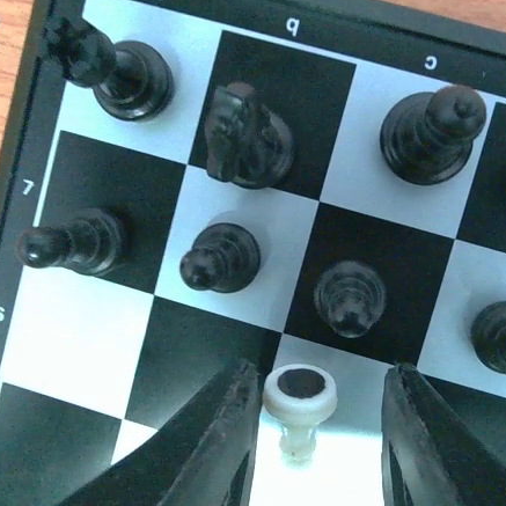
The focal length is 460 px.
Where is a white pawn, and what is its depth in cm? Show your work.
Position in the image: (300, 393)
Edge pixels: (269, 412), (332, 412)
Span in pixels = 332 − 269 = 63 px
Real span ≈ 1.3 cm
Depth = focal length × real span ÷ span in pixels = 460 × 1.3 ÷ 63 = 9.5 cm
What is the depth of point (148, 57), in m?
0.096
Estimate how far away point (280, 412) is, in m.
0.089
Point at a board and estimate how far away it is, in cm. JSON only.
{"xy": [77, 366], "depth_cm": 10.8}
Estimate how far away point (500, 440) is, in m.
0.103
